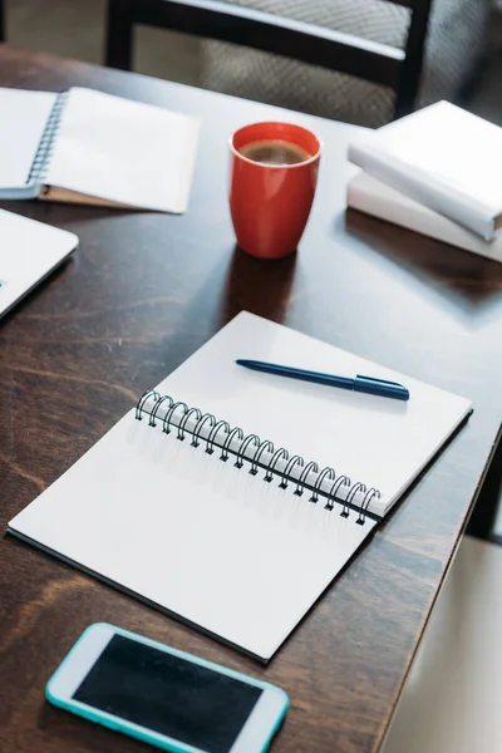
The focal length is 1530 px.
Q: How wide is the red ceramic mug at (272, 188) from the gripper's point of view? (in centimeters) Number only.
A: 6.9
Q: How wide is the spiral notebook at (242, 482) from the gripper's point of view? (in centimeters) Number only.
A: 19.8
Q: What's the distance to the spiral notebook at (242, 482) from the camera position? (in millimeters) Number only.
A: 1073
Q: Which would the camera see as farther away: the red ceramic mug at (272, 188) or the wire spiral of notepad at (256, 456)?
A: red ceramic mug
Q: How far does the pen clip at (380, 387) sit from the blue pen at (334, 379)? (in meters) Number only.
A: 0.035
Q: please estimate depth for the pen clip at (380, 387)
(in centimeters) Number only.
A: 115.0
